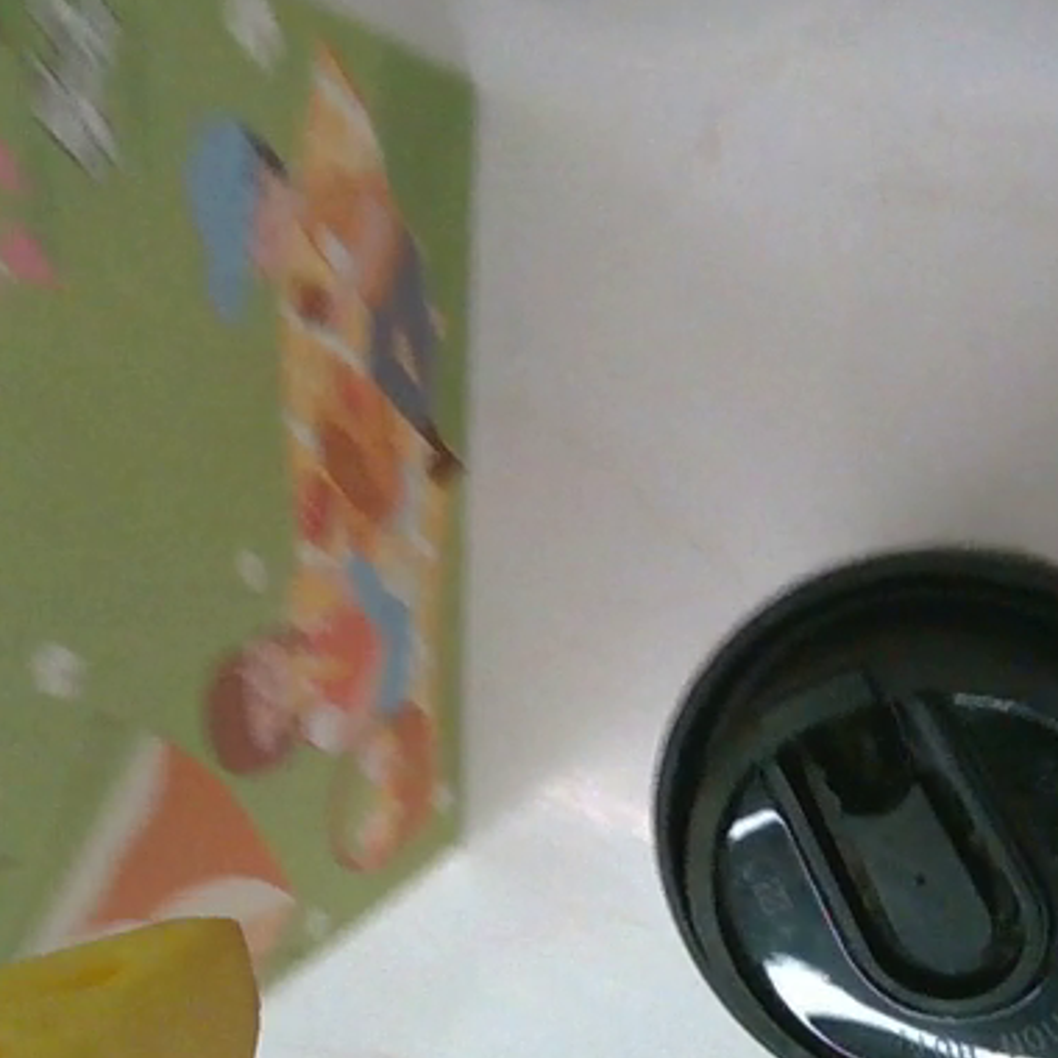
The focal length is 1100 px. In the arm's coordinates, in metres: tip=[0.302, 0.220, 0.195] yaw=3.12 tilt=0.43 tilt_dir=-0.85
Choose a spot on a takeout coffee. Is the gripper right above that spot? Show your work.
Takeout coffee: at (964, 836)
Where the gripper would land: (836, 769)
Error right in the picture ≈ 0.017 m
Error up in the picture ≈ -0.008 m
Picture right, in the arm's axes = (cos(yaw), sin(yaw)) = (cos(3.12), sin(3.12)) = (-1.000, 0.022)
Picture up, in the arm's axes = (-sin(yaw), cos(yaw)) = (-0.022, -1.000)
Move = error right * picture right + error up * picture up = 0.017 * (-1.000, 0.022) + (-0.008) * (-0.022, -1.000) = (-0.017, 0.008) m
Target = tip + move = (0.302, 0.220) + (-0.017, 0.008) = (0.285, 0.228) m
Length of the move = sqrt((-0.017)^2 + 0.008^2) = 0.019 m
Lined up (within 0.02 m)? 0.019 < 0.02, so yes
